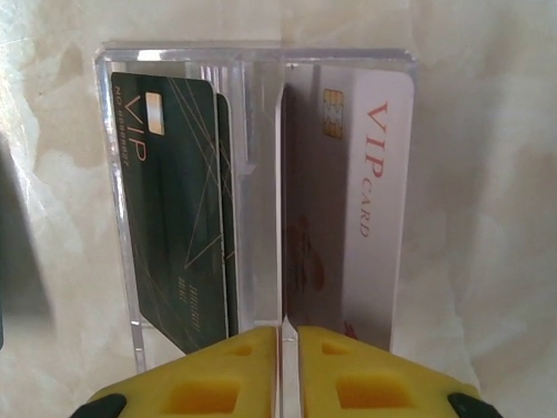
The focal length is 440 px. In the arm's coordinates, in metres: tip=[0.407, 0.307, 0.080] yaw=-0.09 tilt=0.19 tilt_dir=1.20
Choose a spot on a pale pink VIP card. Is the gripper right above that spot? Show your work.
Pale pink VIP card: pixel (346, 116)
Where the gripper would land: (281, 265)
Gap right in the picture ≈ 0.014 m
Gap up in the picture ≈ 0.047 m
Picture right, in the arm's axes = (cos(yaw), sin(yaw)) = (cos(-0.09), sin(-0.09)) = (0.996, -0.090)
Picture up, in the arm's axes = (-sin(yaw), cos(yaw)) = (0.090, 0.996)
Move = gap right · picture right + gap up · picture up = 0.014 · (0.996, -0.090) + 0.047 · (0.090, 0.996) = (0.018, 0.046) m
New position = tip + move = (0.407, 0.307) + (0.018, 0.046) = (0.425, 0.353) m
Length of the move = √(0.018² + 0.046²) = 0.049 m
Lined up (within 0.02 m)? 0.049 ≥ 0.02, so no
